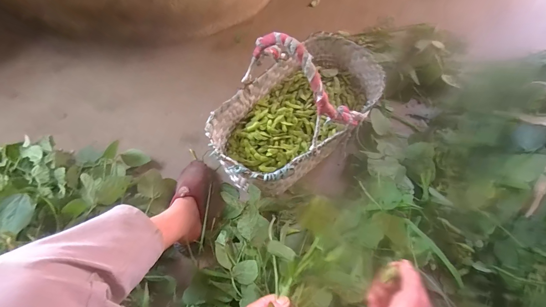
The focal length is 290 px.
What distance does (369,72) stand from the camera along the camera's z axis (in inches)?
33.50

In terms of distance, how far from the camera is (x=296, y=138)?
30.49 inches

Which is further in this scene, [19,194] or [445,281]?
[445,281]

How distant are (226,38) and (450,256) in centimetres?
98.6

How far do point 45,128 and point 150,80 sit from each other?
0.371 meters

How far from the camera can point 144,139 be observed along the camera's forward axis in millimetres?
878

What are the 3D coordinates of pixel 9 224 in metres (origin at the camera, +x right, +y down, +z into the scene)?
(-0.511, 0.137, 0.556)

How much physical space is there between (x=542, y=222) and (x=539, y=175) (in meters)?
0.100

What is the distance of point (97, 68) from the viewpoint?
43.85 inches

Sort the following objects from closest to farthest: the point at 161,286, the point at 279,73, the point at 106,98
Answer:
the point at 161,286, the point at 279,73, the point at 106,98

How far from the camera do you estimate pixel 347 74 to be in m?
0.901

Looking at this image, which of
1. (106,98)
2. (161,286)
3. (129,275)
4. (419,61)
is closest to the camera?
(129,275)

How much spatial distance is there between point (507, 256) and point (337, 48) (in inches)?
26.44

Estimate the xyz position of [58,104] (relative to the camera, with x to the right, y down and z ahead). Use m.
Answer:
(-0.758, -0.175, 1.013)

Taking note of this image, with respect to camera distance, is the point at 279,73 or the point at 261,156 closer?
the point at 261,156

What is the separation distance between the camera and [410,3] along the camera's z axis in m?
1.279

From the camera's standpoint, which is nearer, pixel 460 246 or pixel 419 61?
pixel 460 246

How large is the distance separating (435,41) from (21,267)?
1.131 metres

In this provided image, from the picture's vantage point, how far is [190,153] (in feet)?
2.794

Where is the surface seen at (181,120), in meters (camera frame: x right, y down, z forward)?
(-0.288, -0.106, 0.904)

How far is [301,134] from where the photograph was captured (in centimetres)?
78.0

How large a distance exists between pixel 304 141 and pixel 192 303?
46.6cm

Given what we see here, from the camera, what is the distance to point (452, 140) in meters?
0.728
